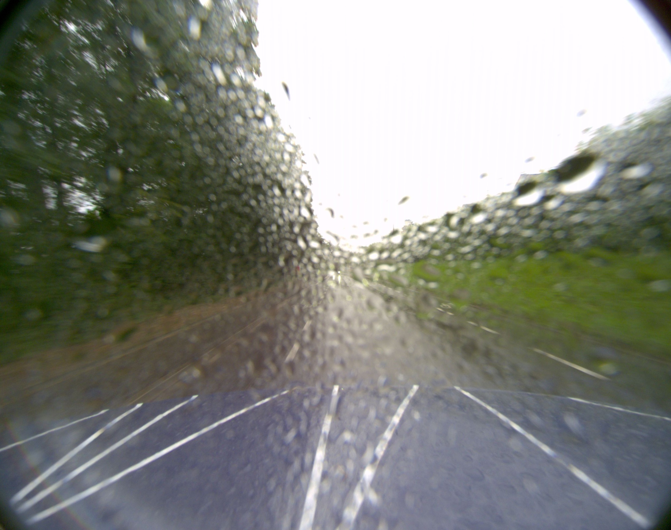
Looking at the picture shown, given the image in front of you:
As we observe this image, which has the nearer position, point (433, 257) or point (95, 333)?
point (95, 333)

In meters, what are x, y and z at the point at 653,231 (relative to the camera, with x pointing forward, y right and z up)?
(6.15, 8.25, 0.95)

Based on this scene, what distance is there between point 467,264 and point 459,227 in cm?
275

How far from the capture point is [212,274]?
9.66 m

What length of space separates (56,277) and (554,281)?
12.0m

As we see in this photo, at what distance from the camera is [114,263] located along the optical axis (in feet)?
17.3

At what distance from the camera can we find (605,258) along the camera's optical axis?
274 inches

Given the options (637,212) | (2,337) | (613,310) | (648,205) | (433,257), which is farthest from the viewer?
(433,257)

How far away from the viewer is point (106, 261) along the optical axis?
17.3ft

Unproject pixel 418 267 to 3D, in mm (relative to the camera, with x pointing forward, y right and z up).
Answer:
(19448, 6775, 15)

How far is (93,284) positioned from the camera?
4990mm

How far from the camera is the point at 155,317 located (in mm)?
6633

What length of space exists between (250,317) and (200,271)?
2829 mm

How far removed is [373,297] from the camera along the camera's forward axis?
38.8 ft

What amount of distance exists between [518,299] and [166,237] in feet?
37.0

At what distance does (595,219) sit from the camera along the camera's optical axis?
696 cm

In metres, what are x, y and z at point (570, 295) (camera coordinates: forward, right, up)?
(6.14, 6.09, -0.73)

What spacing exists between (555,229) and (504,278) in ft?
8.81

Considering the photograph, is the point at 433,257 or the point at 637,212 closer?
the point at 637,212

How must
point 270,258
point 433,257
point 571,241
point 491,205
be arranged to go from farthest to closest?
point 433,257, point 270,258, point 491,205, point 571,241

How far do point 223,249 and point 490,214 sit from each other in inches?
500

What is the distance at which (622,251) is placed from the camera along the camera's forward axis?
6689 millimetres
